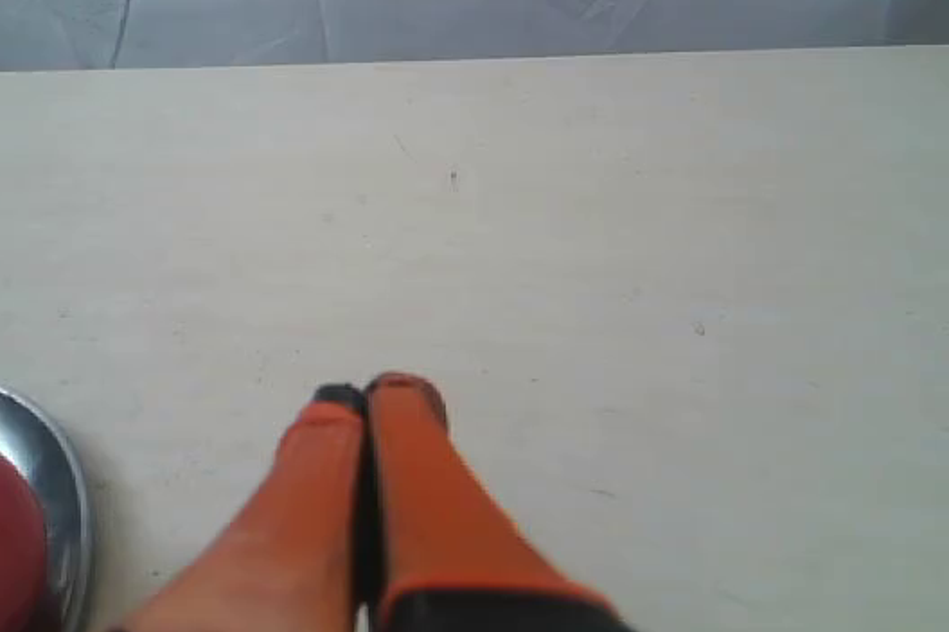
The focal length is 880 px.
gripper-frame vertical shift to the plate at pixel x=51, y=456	Down by 15.4 centimeters.
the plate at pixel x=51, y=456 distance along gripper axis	21.4 centimeters.
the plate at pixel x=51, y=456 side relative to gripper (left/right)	Left.
